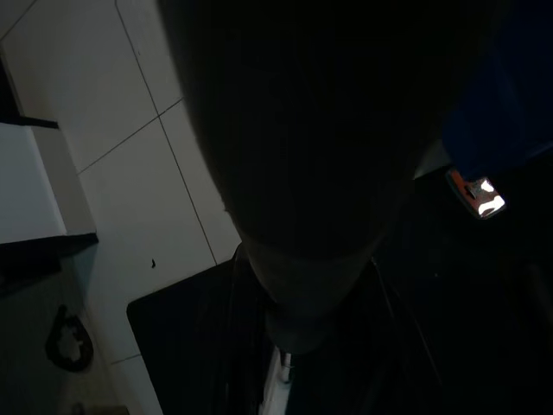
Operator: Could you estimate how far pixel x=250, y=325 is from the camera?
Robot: 68 millimetres
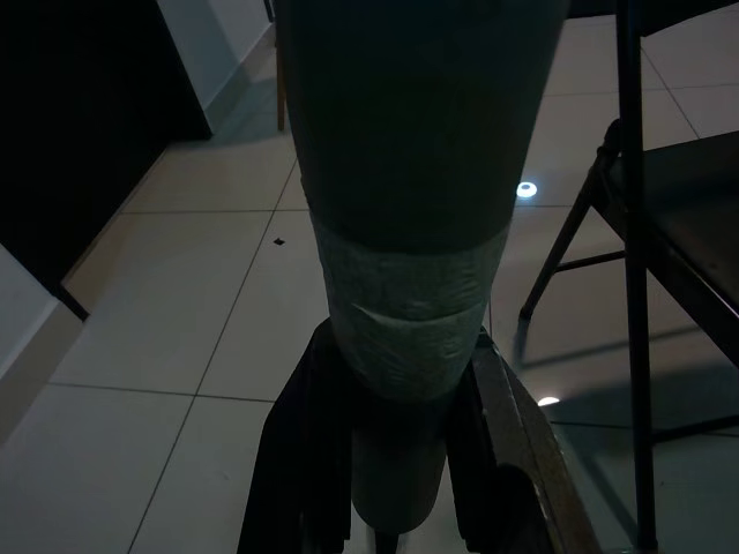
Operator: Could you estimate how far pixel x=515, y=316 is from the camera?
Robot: 914 millimetres
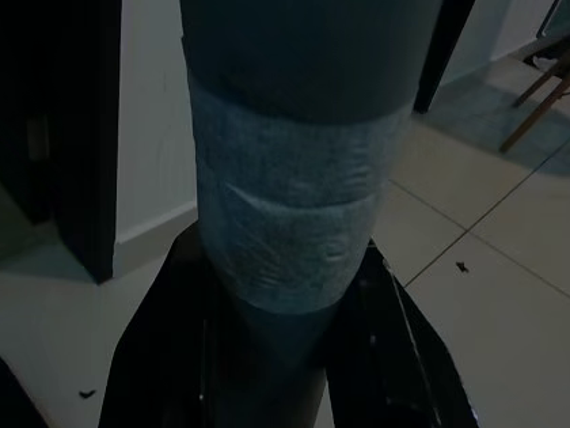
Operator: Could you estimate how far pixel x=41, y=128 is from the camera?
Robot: 867 millimetres
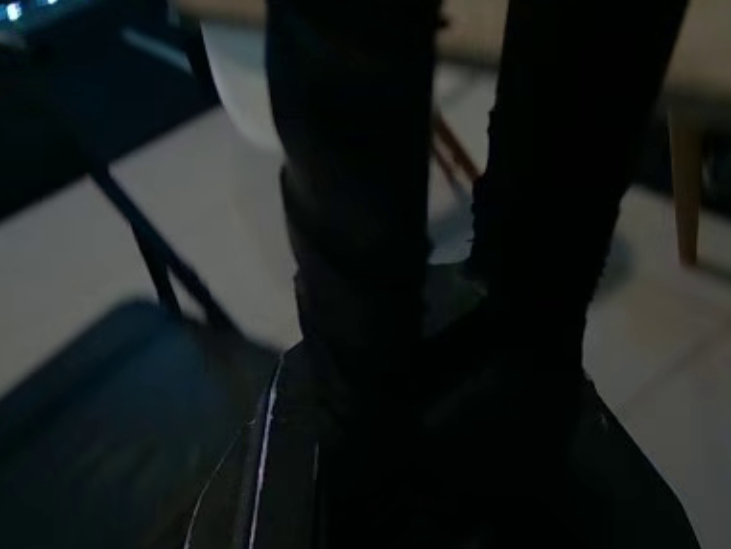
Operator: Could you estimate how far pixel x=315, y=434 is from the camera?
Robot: 78 millimetres
